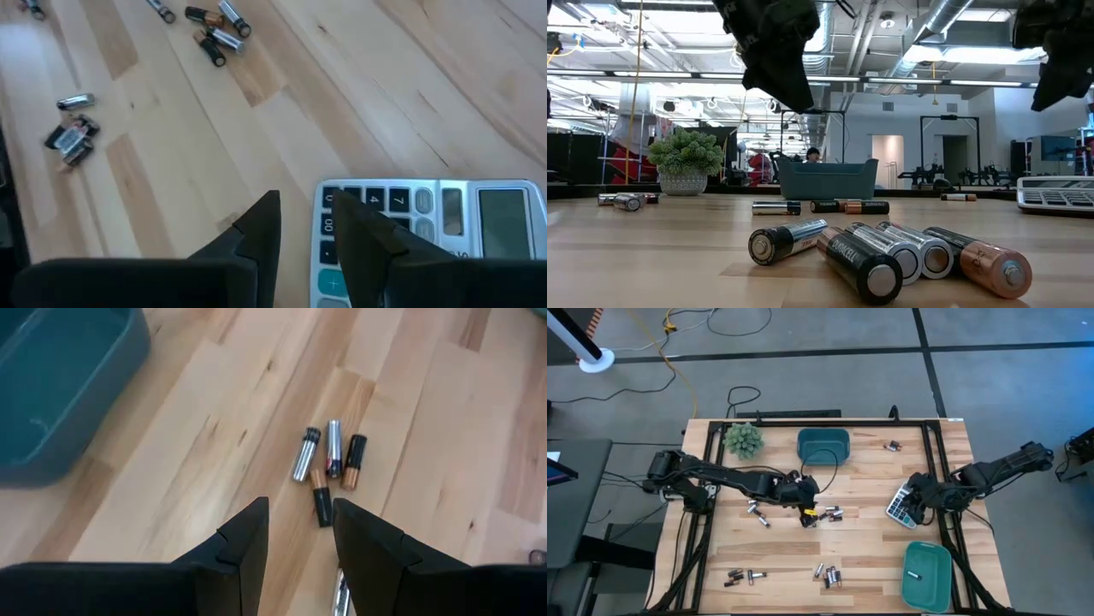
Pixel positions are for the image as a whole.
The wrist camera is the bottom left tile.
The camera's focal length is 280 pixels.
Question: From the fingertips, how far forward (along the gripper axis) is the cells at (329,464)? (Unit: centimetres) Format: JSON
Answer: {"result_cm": 12.7}

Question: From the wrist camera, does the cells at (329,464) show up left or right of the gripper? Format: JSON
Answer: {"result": "right"}

